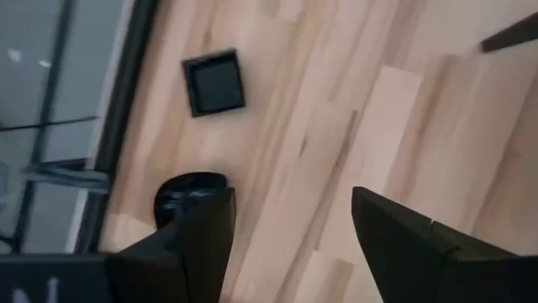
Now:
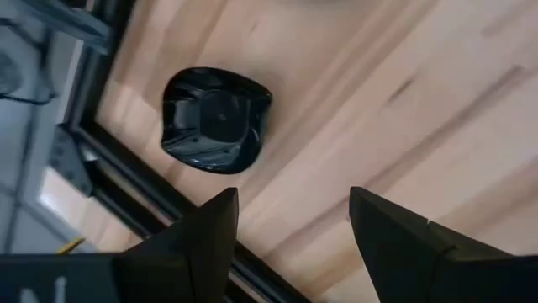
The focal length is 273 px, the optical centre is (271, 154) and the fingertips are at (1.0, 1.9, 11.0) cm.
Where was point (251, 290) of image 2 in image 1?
out of view
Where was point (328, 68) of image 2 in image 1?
[257, 149]
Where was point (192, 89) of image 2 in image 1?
[174, 192]
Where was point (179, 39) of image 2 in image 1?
[157, 165]
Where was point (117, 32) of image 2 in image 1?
[111, 176]
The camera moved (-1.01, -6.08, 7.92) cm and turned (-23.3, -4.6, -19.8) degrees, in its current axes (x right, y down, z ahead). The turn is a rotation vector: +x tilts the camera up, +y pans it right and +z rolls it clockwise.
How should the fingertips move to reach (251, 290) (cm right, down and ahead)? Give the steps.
In image 1: out of view, so can't triangulate
Estimated depth ≈ 28.2 cm
Right of the camera ≈ -2.0 cm
Down from the camera ≈ 14.2 cm
From the fingertips = (right, down, depth) − fingertips = (-2.0, 14.2, 28.2) − (1.0, 1.9, 11.0) = (-3.0, 12.3, 17.2) cm
Between the fingers? no
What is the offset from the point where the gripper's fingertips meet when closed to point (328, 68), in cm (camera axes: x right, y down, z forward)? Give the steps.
In image 1: (257, 149)
Lens distortion: small
With the camera's turn undone = (257, 149) rotated by (23.3, 4.6, 19.8) degrees = (302, 32)
Disparity in y = 32 − 68 = -36 px
Pixels from centre = 32 − 154 = -122 px
Depth = (focal length × move down − pixels from centre × move ahead) ÷ disparity = (273 × (-6.08) − (-122) × 7.92) ÷ (-36) = (-1659.84 − (-966.24)) ÷ (-36) = -693.6 ÷ (-36) = 19.3 cm
Right of the camera = (x − centre x) × depth ÷ focal length = (328 − 271) × 19.3 ÷ 273 = 4.0 cm
Down from the camera = (y − centre y) × depth ÷ focal length = (68 − 154) × 19.3 ÷ 273 = -6.1 cm
From the fingertips = (right, down, depth) − fingertips = (4.0, -6.1, 19.3) − (1.0, 1.9, 11.0) = (3.0, -8.0, 8.3) cm
Between the fingers? no
